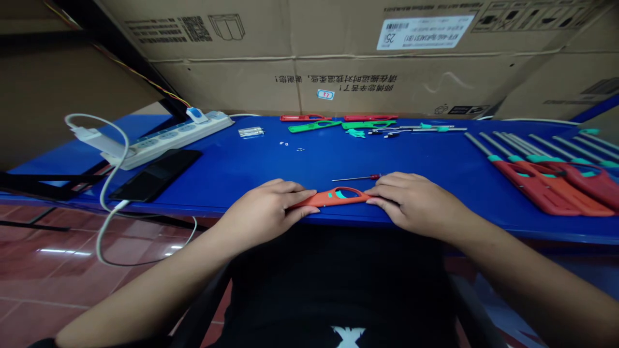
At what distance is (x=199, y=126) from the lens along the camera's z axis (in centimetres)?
38.8

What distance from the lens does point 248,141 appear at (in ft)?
1.27

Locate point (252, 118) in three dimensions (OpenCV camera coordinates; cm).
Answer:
(-18.9, -22.0, 46.8)

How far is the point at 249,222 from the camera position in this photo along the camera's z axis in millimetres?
173

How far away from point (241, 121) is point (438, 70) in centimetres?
50.0

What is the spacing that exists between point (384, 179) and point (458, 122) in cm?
41.5

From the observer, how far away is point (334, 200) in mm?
248

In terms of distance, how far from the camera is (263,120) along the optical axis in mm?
461

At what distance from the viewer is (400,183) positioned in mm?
206

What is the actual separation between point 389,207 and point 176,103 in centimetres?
65.1

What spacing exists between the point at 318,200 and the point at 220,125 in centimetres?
37.9

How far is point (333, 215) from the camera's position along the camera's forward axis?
0.24 metres

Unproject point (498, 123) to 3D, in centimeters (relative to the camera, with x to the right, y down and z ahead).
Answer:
(49.1, -17.6, 41.6)

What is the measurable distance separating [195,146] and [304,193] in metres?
0.34

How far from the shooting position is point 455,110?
0.42 metres

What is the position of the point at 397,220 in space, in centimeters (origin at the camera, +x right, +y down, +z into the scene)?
(11.2, 8.3, 20.9)

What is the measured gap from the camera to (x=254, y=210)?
0.18 m

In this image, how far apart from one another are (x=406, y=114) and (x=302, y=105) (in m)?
0.30
